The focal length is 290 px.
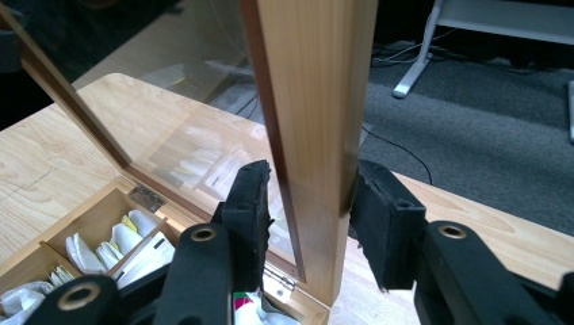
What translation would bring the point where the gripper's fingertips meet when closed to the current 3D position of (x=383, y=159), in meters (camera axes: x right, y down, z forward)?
(0.415, -0.027, 1.160)

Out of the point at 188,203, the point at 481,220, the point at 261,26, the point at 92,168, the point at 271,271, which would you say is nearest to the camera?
the point at 261,26

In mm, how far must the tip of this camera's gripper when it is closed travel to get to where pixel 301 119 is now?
44

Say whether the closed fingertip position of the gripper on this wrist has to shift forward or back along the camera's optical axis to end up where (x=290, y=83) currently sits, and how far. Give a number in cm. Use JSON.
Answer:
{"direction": "back", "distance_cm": 4.6}

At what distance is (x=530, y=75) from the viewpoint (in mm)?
1636

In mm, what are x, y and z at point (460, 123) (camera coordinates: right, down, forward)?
(835, -189, 1392)

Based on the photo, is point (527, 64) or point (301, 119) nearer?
point (301, 119)

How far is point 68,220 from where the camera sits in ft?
0.82

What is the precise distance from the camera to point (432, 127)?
138.4cm

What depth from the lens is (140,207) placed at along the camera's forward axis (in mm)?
268

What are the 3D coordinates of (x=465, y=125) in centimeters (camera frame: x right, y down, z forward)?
(85.0, -18.1, 138.5)

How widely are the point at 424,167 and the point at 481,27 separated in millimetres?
869

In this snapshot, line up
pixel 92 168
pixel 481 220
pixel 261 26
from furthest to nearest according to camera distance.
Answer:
pixel 92 168, pixel 481 220, pixel 261 26

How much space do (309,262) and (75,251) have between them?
0.21 m

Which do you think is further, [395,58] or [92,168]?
[395,58]

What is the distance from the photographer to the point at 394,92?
156.2 centimetres

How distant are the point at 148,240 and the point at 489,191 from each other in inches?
49.76

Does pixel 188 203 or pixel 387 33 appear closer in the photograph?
pixel 188 203

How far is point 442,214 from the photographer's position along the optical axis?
1.049 feet

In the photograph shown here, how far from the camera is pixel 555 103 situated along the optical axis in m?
1.46

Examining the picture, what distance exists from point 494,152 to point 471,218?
1.18 meters

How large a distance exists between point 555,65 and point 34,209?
2.31m

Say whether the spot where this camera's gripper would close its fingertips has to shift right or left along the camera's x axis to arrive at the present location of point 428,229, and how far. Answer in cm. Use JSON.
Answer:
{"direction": "right", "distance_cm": 2.5}

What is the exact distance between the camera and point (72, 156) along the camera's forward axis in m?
0.41

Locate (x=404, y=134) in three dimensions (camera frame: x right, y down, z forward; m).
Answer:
(0.550, -0.134, 1.363)

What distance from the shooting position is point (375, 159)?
127.5cm
